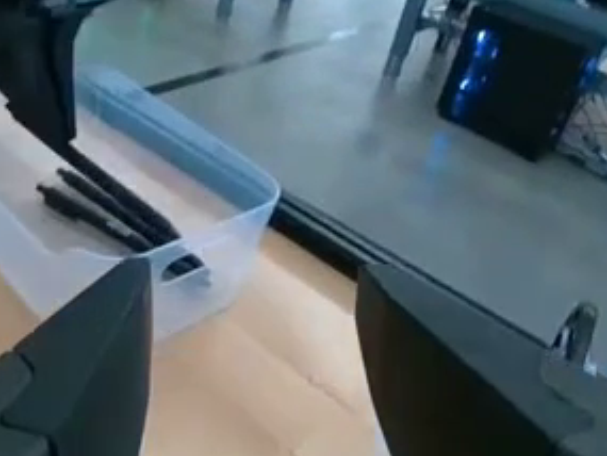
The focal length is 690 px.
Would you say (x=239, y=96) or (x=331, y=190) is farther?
(x=239, y=96)

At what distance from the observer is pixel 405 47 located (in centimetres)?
339.0

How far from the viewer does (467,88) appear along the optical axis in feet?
9.968

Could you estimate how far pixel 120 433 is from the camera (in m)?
0.081

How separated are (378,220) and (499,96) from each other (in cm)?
104.7

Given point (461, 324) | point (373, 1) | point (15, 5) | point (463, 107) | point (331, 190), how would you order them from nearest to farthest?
point (461, 324) → point (15, 5) → point (331, 190) → point (463, 107) → point (373, 1)

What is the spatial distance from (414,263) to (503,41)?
124.8 cm

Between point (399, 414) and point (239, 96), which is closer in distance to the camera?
point (399, 414)

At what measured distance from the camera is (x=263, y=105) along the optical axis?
2.763m

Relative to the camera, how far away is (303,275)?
0.482 metres

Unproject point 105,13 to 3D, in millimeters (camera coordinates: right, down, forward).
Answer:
(-960, -1039, 3195)

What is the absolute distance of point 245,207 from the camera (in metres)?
0.517

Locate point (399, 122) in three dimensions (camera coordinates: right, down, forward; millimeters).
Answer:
(388, -443, 2940)

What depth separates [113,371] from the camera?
0.246 ft

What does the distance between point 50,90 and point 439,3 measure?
3.353 metres

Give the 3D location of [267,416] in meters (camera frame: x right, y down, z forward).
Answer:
(-0.021, 0.099, 0.376)

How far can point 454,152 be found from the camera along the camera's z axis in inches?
111.61

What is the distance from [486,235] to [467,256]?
7.08 inches

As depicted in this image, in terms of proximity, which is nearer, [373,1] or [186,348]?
[186,348]

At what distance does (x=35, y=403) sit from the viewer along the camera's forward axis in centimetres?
6.0

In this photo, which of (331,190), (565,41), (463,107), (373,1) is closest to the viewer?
(331,190)

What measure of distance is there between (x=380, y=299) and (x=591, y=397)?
0.035m

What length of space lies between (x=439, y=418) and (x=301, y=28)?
368.9cm
